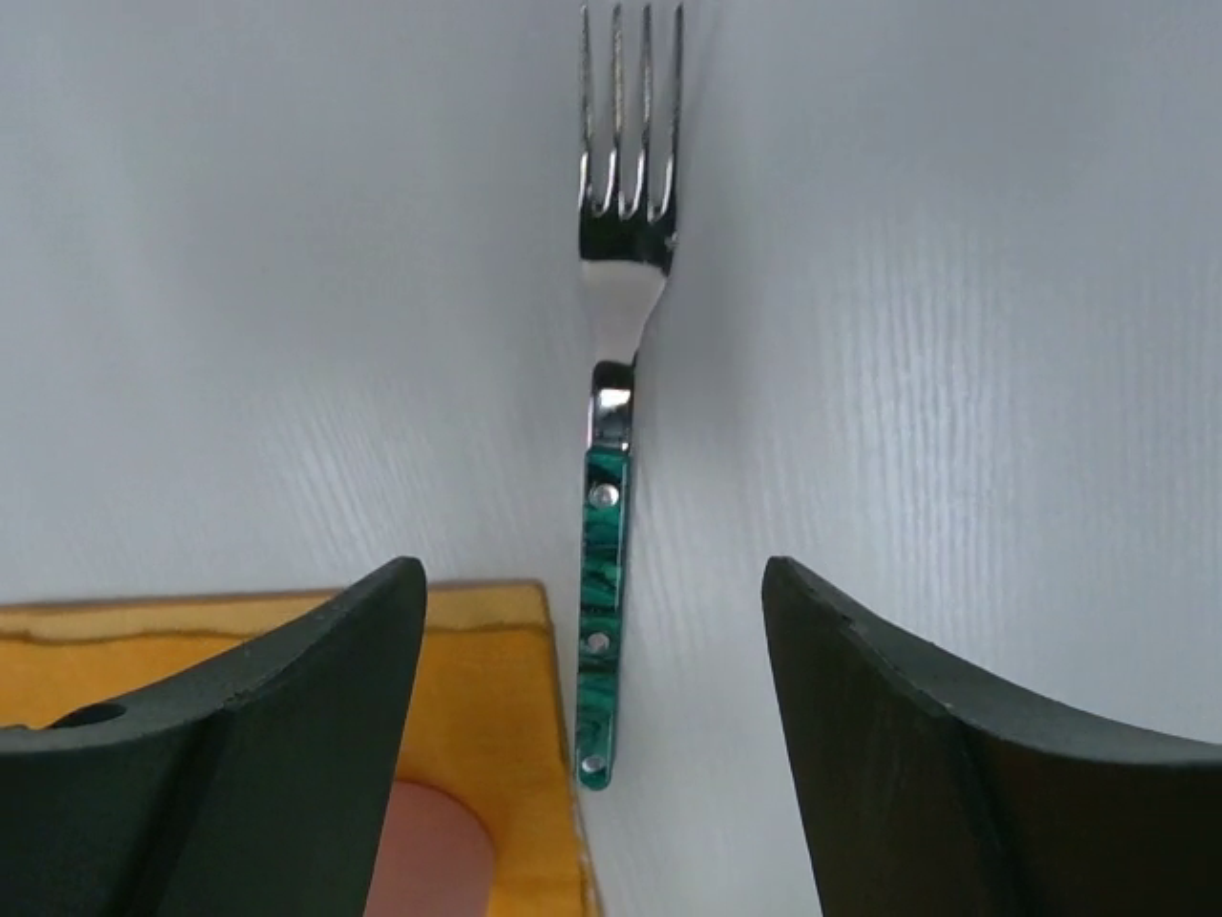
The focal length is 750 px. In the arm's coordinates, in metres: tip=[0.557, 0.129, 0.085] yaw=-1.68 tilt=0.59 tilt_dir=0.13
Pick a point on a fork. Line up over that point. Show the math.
Fork: pixel (608, 574)
Going straight down, the gripper lands at: (625, 484)
Error right in the picture ≈ -0.005 m
Error up in the picture ≈ -0.027 m
Picture right, in the arm's axes = (cos(yaw), sin(yaw)) = (cos(-1.68), sin(-1.68)) = (-0.109, -0.994)
Picture up, in the arm's axes = (-sin(yaw), cos(yaw)) = (0.994, -0.109)
Move = error right × picture right + error up × picture up = -0.005 × (-0.109, -0.994) + (-0.027) × (0.994, -0.109) = (-0.026, 0.008) m
Goal = tip + move = (0.557, 0.129) + (-0.026, 0.008) = (0.531, 0.137) m
Distance to move = √((-0.026)² + 0.008²) = 0.027 m
Lined up already (within 0.02 m)? 0.027 ≥ 0.02, so no
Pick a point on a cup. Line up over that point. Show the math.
Cup: pixel (432, 841)
Going straight down, the gripper lands at: (625, 484)
Error right in the picture ≈ -0.058 m
Error up in the picture ≈ -0.118 m
Picture right, in the arm's axes = (cos(yaw), sin(yaw)) = (cos(-1.68), sin(-1.68)) = (-0.109, -0.994)
Picture up, in the arm's axes = (-sin(yaw), cos(yaw)) = (0.994, -0.109)
Move = error right × picture right + error up × picture up = -0.058 × (-0.109, -0.994) + (-0.118) × (0.994, -0.109) = (-0.111, 0.071) m
Goal = tip + move = (0.557, 0.129) + (-0.111, 0.071) = (0.446, 0.200) m
Distance to move = √((-0.111)² + 0.071²) = 0.132 m
Lined up already (within 0.02 m)? 0.132 ≥ 0.02, so no
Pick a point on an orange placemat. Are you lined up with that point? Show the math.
Orange placemat: pixel (468, 698)
Going straight down, the gripper lands at: (625, 484)
Error right in the picture ≈ -0.050 m
Error up in the picture ≈ -0.077 m
Picture right, in the arm's axes = (cos(yaw), sin(yaw)) = (cos(-1.68), sin(-1.68)) = (-0.109, -0.994)
Picture up, in the arm's axes = (-sin(yaw), cos(yaw)) = (0.994, -0.109)
Move = error right × picture right + error up × picture up = -0.050 × (-0.109, -0.994) + (-0.077) × (0.994, -0.109) = (-0.071, 0.058) m
Goal = tip + move = (0.557, 0.129) + (-0.071, 0.058) = (0.486, 0.187) m
Distance to move = √((-0.071)² + 0.058²) = 0.092 m
Lined up (within 0.02 m)? 0.092 ≥ 0.02, so no
